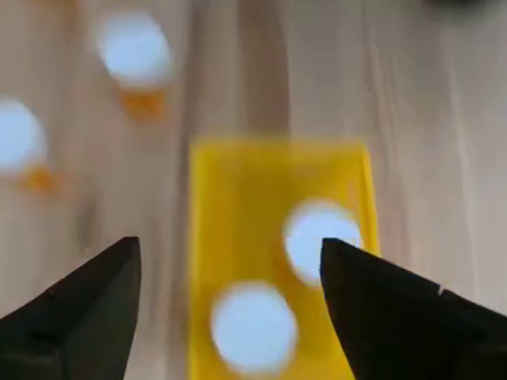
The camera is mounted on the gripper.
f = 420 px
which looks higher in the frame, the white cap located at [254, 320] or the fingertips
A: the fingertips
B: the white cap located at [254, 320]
A
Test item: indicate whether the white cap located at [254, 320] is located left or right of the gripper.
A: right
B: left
A
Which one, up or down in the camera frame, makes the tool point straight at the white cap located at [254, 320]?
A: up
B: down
B
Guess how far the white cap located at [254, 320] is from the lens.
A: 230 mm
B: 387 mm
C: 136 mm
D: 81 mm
A
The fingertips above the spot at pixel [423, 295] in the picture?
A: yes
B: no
A
